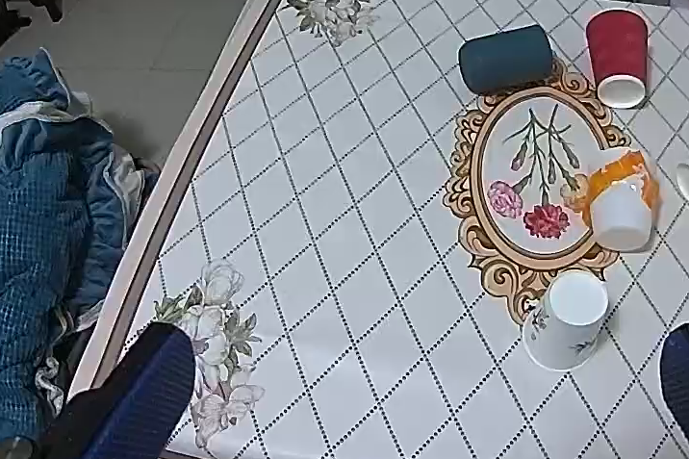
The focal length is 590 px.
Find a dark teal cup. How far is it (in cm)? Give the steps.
Location: (505, 59)
Edge pixels: (460, 71), (554, 51)
Size in pixels = sqrt((554 - 460)**2 + (71 - 51)**2) = 96 px
Real size ~ 11.8 cm
Depth = focal length * real size / size in pixels = 590 * 11.8 / 96 = 72.5 cm
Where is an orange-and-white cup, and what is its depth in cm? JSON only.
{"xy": [624, 198], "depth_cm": 55.7}
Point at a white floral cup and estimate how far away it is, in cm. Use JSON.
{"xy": [566, 321], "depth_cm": 45.8}
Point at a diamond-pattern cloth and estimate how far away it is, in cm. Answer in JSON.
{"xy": [325, 235], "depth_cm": 61.5}
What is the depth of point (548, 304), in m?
0.47
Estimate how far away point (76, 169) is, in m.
1.01
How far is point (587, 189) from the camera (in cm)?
64.2
